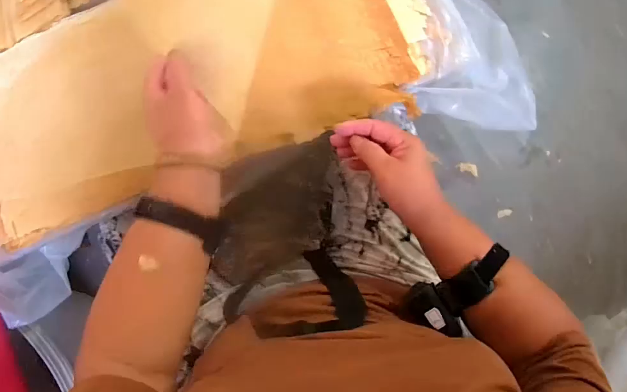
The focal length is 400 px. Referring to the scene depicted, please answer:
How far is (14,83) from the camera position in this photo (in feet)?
1.585

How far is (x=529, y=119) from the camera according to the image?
1.772ft

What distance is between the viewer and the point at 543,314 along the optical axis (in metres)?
0.324

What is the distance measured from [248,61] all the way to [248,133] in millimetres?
92

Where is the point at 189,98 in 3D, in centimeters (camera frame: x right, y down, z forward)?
(-11.4, -9.1, 34.7)

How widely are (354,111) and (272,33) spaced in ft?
0.497

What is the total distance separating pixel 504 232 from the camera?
1025mm

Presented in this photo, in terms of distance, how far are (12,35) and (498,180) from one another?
3.811 ft

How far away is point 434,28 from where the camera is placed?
1.743 feet

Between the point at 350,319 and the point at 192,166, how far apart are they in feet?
0.681

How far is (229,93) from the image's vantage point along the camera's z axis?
0.431m

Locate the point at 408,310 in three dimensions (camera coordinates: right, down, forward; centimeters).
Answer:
(9.7, 11.4, 37.9)

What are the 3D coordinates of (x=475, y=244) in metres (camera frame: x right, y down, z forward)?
(0.158, 0.046, 0.359)

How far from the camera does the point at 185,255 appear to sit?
331mm

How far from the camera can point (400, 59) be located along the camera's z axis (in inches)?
20.10

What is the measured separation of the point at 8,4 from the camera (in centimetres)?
44.1
